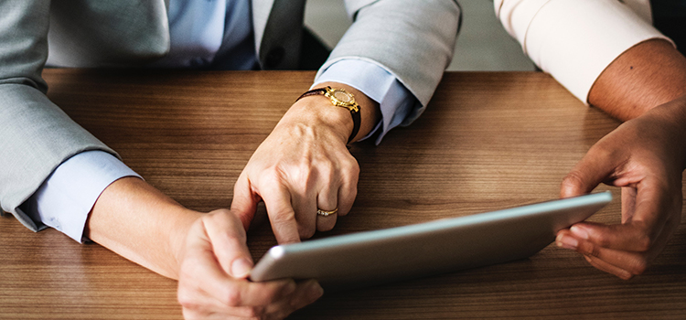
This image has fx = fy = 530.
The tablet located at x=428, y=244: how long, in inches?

About 9.3 in

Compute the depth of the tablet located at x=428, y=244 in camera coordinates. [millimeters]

About 336 mm

